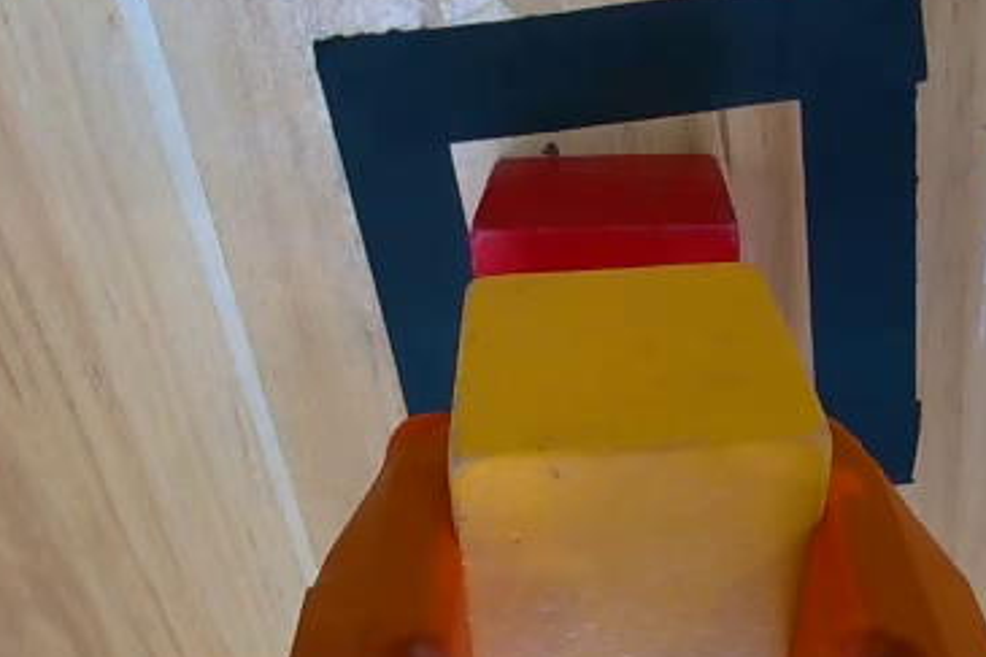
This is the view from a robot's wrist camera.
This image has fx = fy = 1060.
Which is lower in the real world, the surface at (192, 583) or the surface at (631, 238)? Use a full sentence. The one that's lower is the surface at (192, 583).
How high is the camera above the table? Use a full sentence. The lens's height over the table is 188 millimetres.
